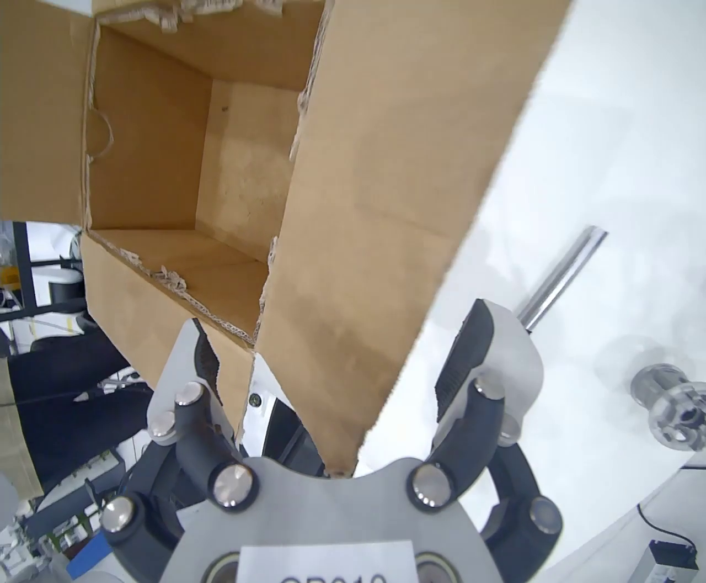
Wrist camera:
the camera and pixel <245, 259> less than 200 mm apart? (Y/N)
N
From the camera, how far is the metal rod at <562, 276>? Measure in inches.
About 9.4 in.
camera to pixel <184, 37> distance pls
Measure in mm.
Estimated at 230 mm.
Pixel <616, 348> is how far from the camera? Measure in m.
0.229 m or so.
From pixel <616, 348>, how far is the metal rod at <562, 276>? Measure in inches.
Somewhere around 3.2 in.
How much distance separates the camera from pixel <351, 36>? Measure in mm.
123 mm from the camera.
